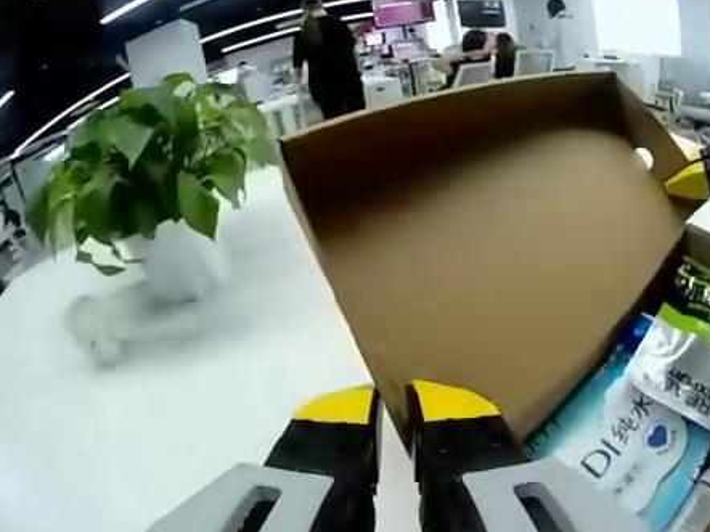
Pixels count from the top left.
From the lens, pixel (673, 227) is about 7.2 inches away.
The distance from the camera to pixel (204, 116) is 15.4 inches.
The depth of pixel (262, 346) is 13.8 inches.
